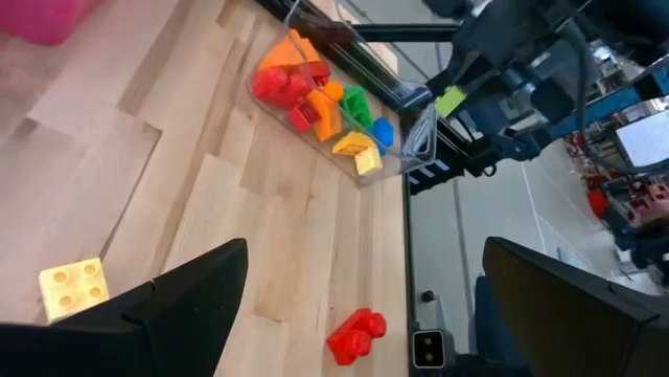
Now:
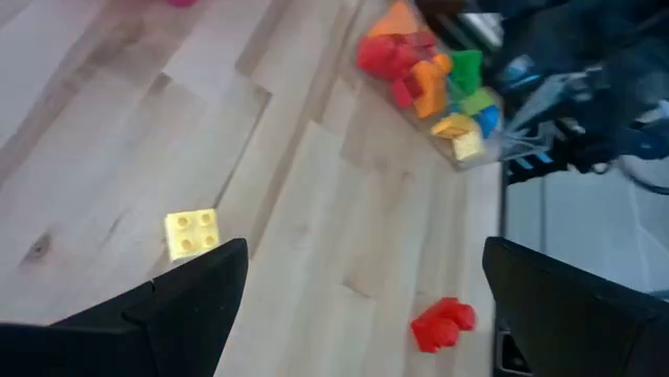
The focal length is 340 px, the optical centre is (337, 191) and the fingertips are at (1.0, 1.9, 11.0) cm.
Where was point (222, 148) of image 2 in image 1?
[107, 192]
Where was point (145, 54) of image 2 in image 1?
[5, 100]
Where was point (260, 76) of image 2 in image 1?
[148, 114]
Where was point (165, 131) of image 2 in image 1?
[35, 181]
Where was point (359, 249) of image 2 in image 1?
[267, 276]
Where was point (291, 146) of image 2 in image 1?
[186, 181]
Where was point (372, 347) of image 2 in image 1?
[289, 370]
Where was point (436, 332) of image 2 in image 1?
[351, 344]
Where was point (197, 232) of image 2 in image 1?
[80, 285]
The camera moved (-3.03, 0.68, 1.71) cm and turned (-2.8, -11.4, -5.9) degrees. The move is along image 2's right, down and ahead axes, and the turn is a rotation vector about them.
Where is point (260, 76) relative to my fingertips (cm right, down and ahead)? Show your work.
Same point in image 1: (148, 114)
Lens distortion: small, but the shift is too small to rely on once the turn is undone
Estimated depth ~ 32.6 cm
Right of the camera = (x - centre x) * depth / focal length = (260 - 337) * 32.6 / 340 = -7.4 cm
Down from the camera = (y - centre y) * depth / focal length = (76 - 191) * 32.6 / 340 = -11.0 cm
From the fingertips = (right, down, depth) - fingertips = (-7.4, -11.0, 32.6) - (1.0, 1.9, 11.0) = (-8.4, -12.9, 21.6) cm
Would the fingertips close on that exact spot? no
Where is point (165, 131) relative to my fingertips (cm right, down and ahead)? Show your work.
Same point in image 1: (35, 181)
Lens distortion: small, but the shift is too small to rely on once the turn is undone
Estimated depth ~ 26.3 cm
Right of the camera = (x - centre x) * depth / focal length = (165 - 337) * 26.3 / 340 = -13.3 cm
Down from the camera = (y - centre y) * depth / focal length = (131 - 191) * 26.3 / 340 = -4.6 cm
From the fingertips = (right, down, depth) - fingertips = (-13.3, -4.6, 26.3) - (1.0, 1.9, 11.0) = (-14.3, -6.5, 15.3) cm
Would the fingertips close on that exact spot? no
